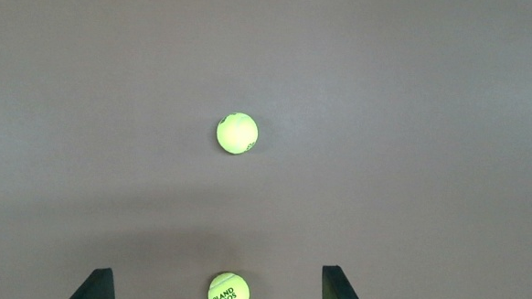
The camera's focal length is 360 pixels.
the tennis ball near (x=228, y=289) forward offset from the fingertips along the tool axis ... 369 mm.
